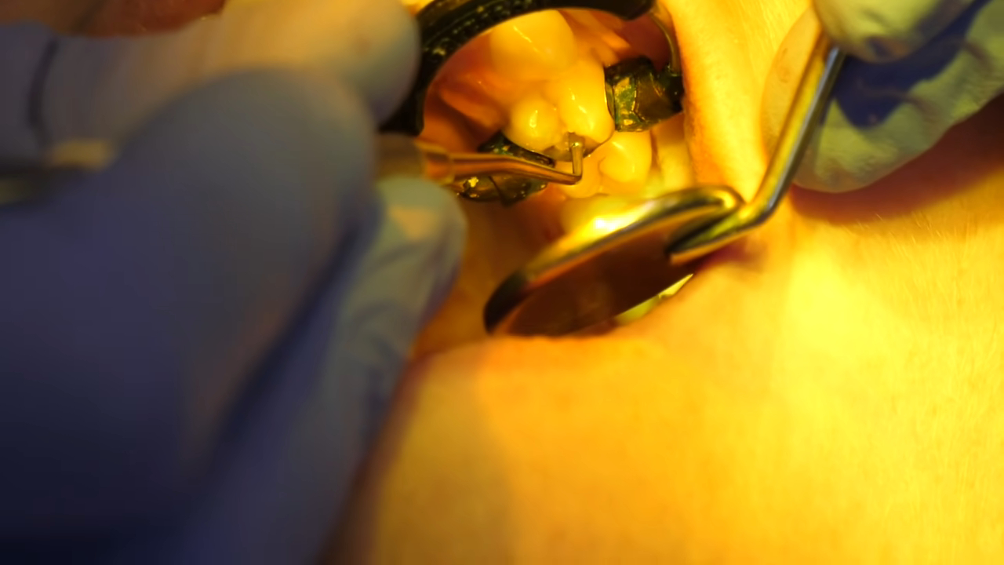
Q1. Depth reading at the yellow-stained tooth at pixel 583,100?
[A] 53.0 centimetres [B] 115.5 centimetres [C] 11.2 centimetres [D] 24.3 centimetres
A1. C

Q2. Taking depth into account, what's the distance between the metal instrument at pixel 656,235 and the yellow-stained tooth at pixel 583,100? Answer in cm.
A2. 2.5 centimetres

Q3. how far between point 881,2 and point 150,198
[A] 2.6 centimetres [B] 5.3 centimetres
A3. B

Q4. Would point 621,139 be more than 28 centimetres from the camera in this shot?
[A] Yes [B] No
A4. B

